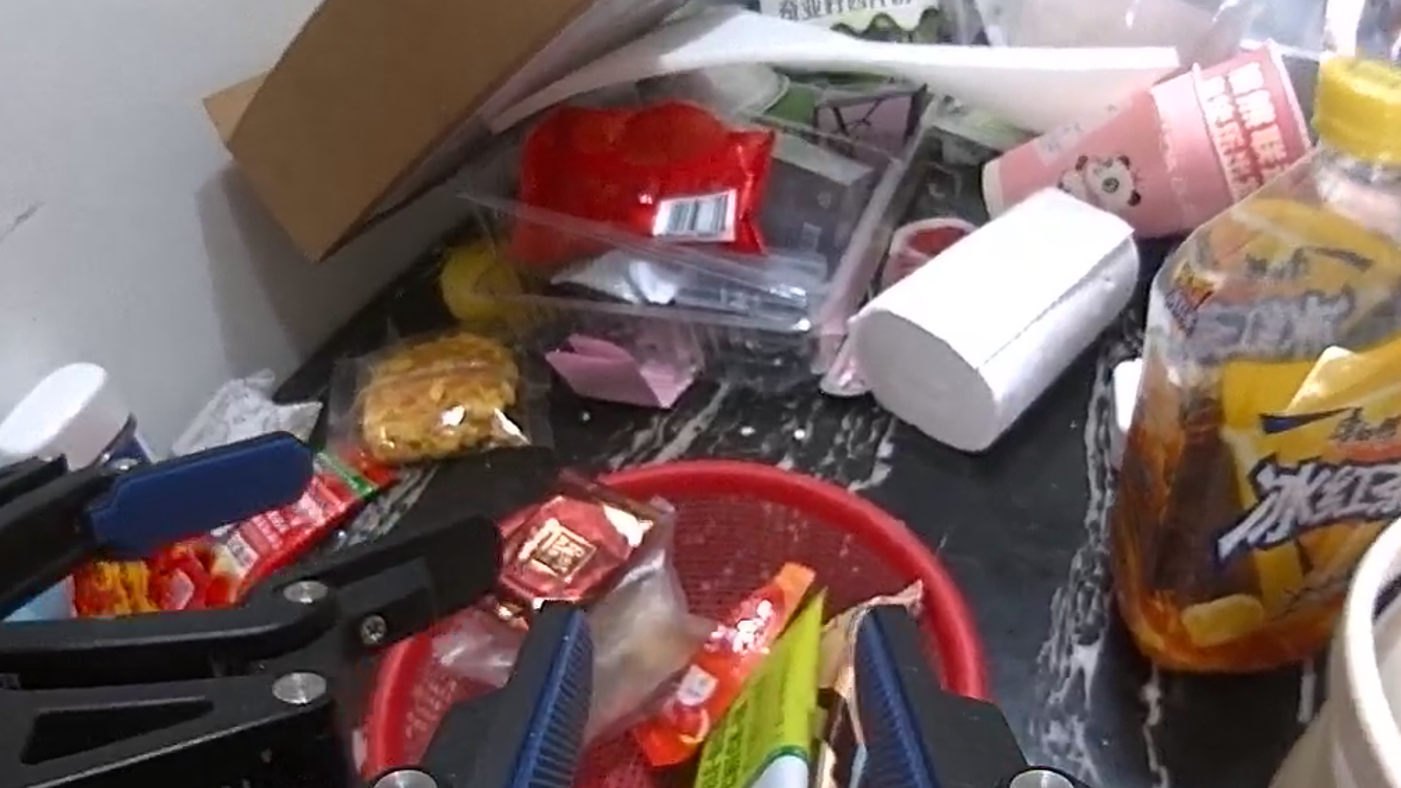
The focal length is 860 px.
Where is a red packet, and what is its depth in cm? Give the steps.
Location: (674, 730)
Opposite edges: (649, 762), (804, 566)
Apparent span = √((804 − 649)² + (762 − 566)²) = 250 px
Physical span ≈ 8.2 cm
Depth = focal length × physical span / apparent span = 860 × 8.2 / 250 = 28.2 cm
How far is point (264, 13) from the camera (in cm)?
44.7
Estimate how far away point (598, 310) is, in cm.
41.3
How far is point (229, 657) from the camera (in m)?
0.10
